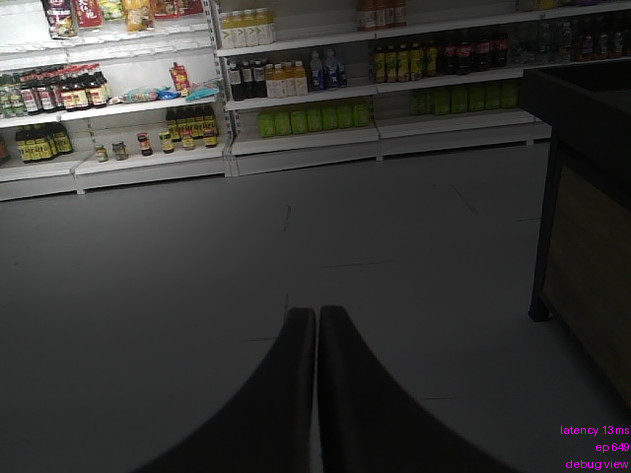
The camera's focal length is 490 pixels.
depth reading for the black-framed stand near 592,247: 1.15 metres
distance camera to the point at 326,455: 0.10 metres
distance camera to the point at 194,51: 3.10 metres
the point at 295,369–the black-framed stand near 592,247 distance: 1.25 metres
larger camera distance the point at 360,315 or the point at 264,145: The point at 264,145
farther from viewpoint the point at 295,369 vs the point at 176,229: The point at 176,229
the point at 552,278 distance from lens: 1.37 metres
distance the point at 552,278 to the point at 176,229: 1.70 metres
